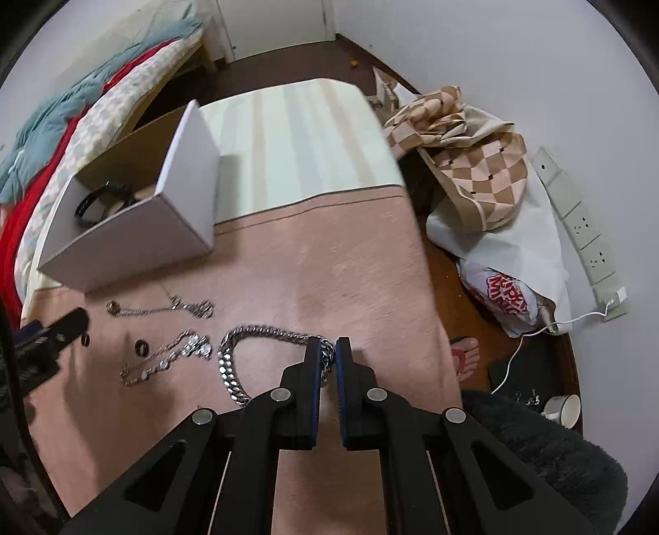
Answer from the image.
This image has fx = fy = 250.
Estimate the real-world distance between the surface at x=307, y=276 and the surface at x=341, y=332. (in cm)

Looks like 4.2 cm.

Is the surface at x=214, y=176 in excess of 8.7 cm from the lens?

Yes

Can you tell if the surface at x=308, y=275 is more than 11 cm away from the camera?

Yes

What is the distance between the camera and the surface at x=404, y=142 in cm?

It's 45.0 cm away.

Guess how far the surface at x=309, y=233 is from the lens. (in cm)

Estimated at 17.1 cm.

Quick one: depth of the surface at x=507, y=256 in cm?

The camera is 43.2 cm from the surface at x=507, y=256.

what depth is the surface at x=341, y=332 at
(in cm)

Somewhere near 14.5 cm.

